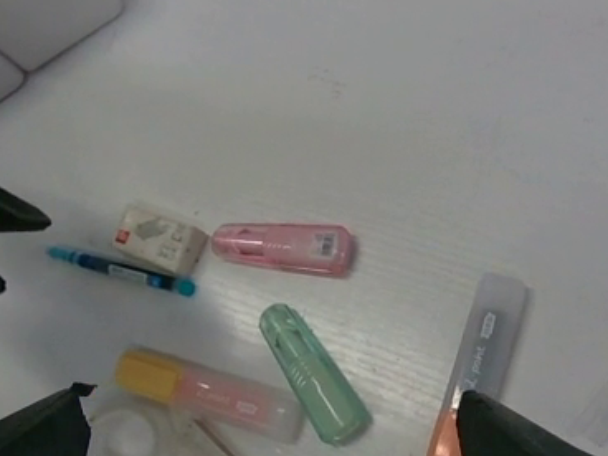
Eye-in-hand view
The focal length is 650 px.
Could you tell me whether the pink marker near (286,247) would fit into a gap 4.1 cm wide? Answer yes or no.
Yes.
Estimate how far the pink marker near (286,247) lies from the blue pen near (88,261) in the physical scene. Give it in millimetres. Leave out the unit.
138
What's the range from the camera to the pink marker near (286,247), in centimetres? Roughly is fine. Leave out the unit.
36
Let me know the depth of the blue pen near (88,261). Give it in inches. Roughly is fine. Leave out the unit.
16
